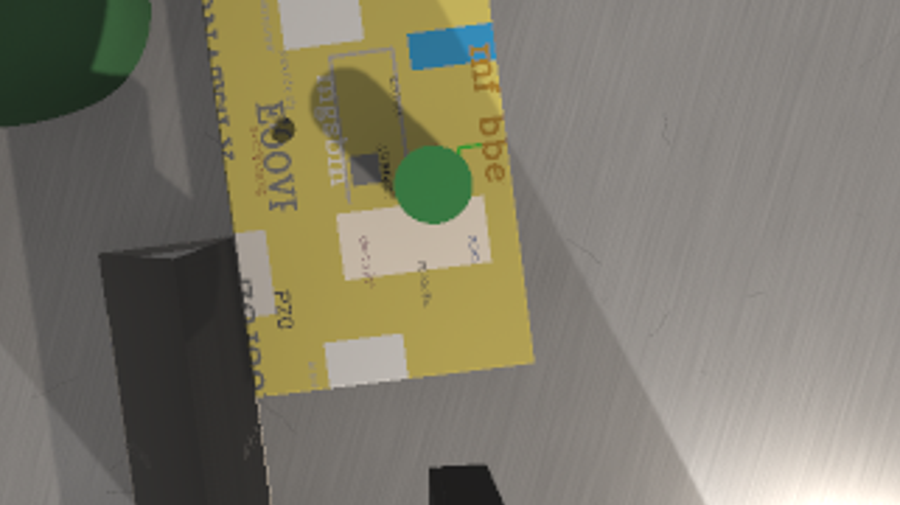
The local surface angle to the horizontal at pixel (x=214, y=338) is 90°.
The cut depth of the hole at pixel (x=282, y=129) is 0.7 centimetres.
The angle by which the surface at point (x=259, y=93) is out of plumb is 90°.
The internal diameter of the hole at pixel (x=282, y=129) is 0.5 centimetres.
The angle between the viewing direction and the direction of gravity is 7°.
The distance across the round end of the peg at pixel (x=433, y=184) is 1.4 centimetres.
